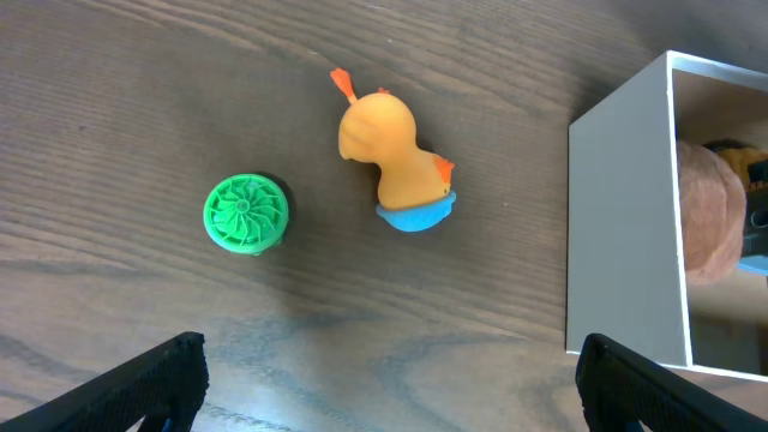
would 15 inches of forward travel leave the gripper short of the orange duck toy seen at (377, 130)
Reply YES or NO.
NO

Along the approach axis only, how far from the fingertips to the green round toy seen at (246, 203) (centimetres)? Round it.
15

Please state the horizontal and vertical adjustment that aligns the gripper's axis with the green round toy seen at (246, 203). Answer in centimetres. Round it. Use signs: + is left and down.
9, 3

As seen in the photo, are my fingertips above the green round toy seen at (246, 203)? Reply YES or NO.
NO

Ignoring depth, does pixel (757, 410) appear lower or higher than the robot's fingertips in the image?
lower

